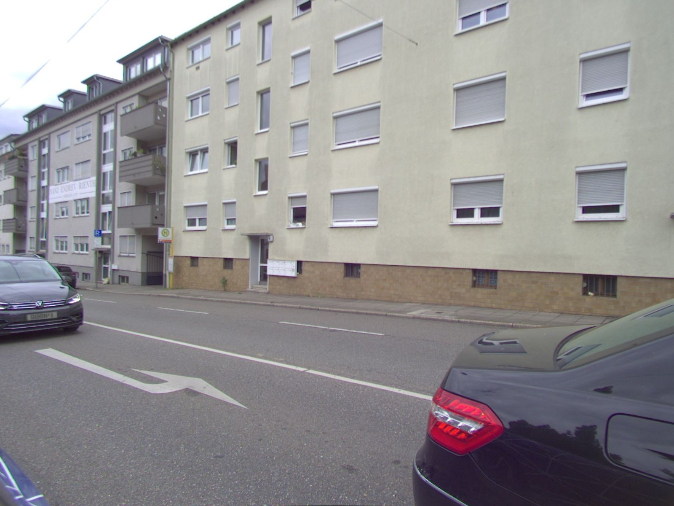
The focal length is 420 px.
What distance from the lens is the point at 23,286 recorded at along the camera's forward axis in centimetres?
823

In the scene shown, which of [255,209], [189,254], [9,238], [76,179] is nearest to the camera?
[255,209]

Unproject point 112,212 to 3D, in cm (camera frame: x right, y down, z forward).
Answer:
(-1524, -268, 2838)

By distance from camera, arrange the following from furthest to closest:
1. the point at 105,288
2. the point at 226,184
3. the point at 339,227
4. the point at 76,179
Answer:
1. the point at 76,179
2. the point at 105,288
3. the point at 226,184
4. the point at 339,227

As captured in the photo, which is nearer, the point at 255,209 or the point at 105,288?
the point at 255,209

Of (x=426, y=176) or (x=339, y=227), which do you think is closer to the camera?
(x=426, y=176)

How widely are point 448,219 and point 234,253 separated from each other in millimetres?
10670

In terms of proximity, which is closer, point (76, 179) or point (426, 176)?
point (426, 176)

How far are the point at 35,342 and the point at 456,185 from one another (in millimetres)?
11373

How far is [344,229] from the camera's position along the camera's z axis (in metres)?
15.8

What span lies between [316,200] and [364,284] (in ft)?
12.8

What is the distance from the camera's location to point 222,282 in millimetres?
20290

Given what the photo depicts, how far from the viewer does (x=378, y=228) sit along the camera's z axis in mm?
14802

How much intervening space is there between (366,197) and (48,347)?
35.1ft

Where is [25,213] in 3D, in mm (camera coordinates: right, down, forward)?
(-31287, -3874, 42031)

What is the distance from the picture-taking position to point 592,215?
1093 centimetres

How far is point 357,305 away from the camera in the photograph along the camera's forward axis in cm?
1405

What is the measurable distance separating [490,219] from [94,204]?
28331 mm

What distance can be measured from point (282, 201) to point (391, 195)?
5381mm

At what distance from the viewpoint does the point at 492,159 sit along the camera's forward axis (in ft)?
40.6

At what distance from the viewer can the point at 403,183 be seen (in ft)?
46.7

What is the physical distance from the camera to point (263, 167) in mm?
20426

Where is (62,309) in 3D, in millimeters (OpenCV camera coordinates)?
(-5472, 1093, 8342)
